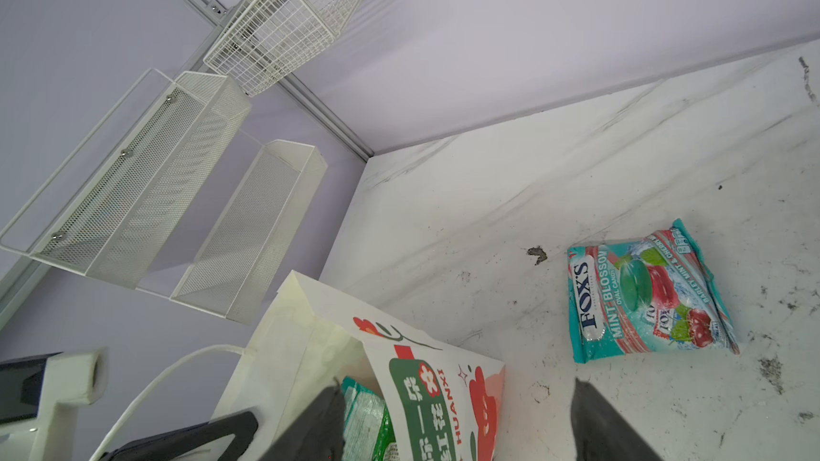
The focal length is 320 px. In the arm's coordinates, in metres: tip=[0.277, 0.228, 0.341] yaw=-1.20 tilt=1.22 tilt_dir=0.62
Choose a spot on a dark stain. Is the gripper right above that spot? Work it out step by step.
Dark stain: at (772, 367)
Spot straight below the gripper: (639, 460)
Gap right in the picture ≈ 0.130 m
Gap up in the picture ≈ 0.058 m
Picture right, in the arm's axes = (cos(yaw), sin(yaw)) = (cos(-1.20), sin(-1.20)) = (0.362, -0.932)
Picture up, in the arm's axes = (-sin(yaw), cos(yaw)) = (0.932, 0.362)
Move = gap right × picture right + gap up × picture up = 0.130 × (0.362, -0.932) + 0.058 × (0.932, 0.362) = (0.101, -0.100) m
New position = tip + move = (0.277, 0.228) + (0.101, -0.100) = (0.378, 0.128) m
Distance to move = √(0.101² + (-0.100)²) = 0.142 m
Lined up (within 0.02 m)? 0.142 ≥ 0.02, so no
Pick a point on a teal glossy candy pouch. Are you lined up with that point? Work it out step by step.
Teal glossy candy pouch: at (644, 295)
Spot straight below the gripper: (639, 460)
Gap right in the picture ≈ 0.056 m
Gap up in the picture ≈ 0.126 m
Picture right, in the arm's axes = (cos(yaw), sin(yaw)) = (cos(-1.20), sin(-1.20)) = (0.362, -0.932)
Picture up, in the arm's axes = (-sin(yaw), cos(yaw)) = (0.932, 0.362)
Move = gap right × picture right + gap up × picture up = 0.056 × (0.362, -0.932) + 0.126 × (0.932, 0.362) = (0.138, -0.007) m
New position = tip + move = (0.277, 0.228) + (0.138, -0.007) = (0.415, 0.221) m
Distance to move = √(0.138² + (-0.007)²) = 0.138 m
Lined up (within 0.02 m)? 0.138 ≥ 0.02, so no
